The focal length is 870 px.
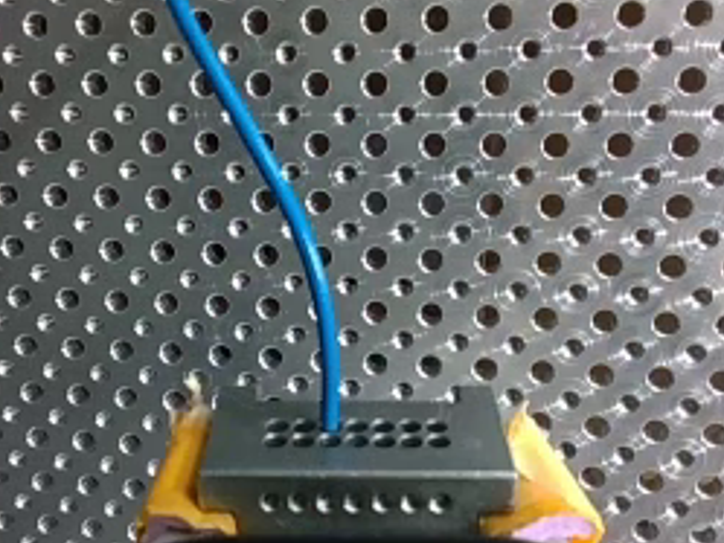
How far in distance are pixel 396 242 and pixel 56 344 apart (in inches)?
5.59

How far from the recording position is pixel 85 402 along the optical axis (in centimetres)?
34.8

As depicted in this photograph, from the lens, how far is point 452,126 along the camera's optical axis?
11.70 inches

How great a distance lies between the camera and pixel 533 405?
1.043 feet

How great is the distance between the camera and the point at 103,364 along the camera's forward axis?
0.341 metres

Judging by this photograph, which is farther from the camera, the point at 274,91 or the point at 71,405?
the point at 71,405

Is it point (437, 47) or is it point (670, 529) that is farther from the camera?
point (670, 529)

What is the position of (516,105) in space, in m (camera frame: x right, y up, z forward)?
(0.051, 0.054, 0.292)

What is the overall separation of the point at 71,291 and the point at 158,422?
62 mm

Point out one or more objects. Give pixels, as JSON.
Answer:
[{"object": "blue cable", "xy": [268, 166]}, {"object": "grey connector", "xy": [356, 442]}]

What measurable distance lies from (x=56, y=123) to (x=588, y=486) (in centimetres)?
23.6

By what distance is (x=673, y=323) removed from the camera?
0.306m

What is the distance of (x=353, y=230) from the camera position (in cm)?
31.6

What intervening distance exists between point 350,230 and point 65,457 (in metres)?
0.157

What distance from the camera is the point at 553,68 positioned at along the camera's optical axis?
11.32 inches

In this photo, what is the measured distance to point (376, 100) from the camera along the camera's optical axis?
0.299m

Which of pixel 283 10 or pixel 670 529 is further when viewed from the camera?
pixel 670 529

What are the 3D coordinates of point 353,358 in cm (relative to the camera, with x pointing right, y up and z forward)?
(-0.3, -3.3, 32.5)
